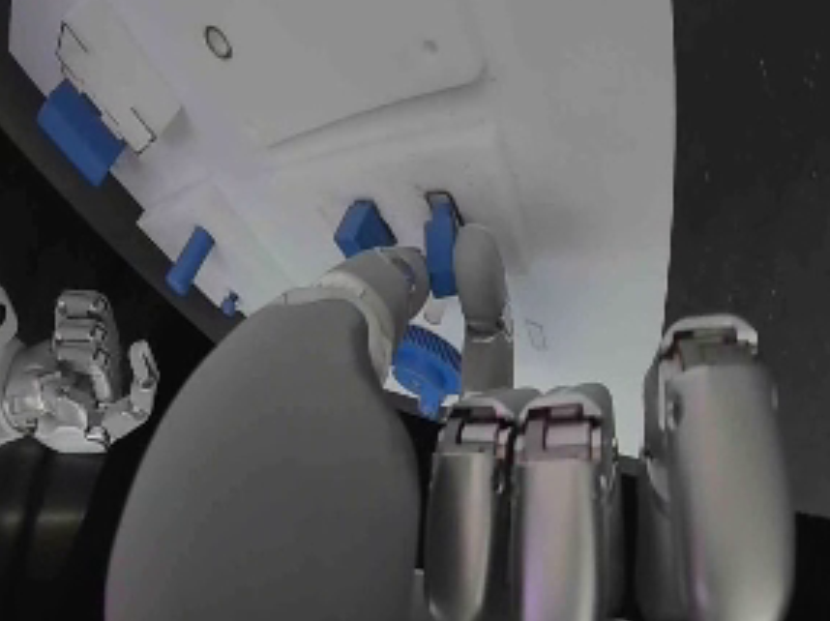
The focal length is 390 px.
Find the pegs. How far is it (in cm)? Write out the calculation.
Position in the image: (364, 221)
Edge pixels: (335, 242), (384, 217)
Size in the image = sqrt((384 - 335)^2 + (242 - 217)^2) = 55 px
True size: about 2.1 cm
Distance = focal length * true size / size in the image = 390 * 2.1 / 55 = 14.9 cm
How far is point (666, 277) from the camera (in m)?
0.128
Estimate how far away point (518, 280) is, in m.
0.158
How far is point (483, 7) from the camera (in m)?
0.087
